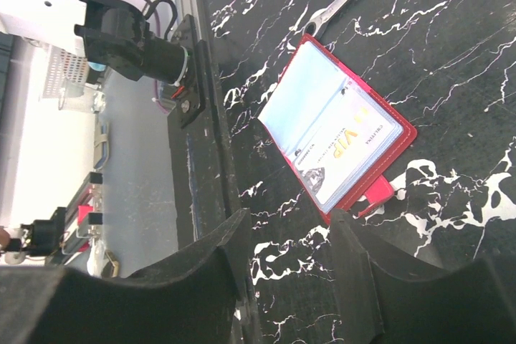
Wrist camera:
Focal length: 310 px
Along the tool axis, the wrench at column 317, row 23 sits beyond the tool tip by 22.2 centimetres.
The side offset from the fingertips to the wrench at column 317, row 23 works out to 2.7 centimetres right.
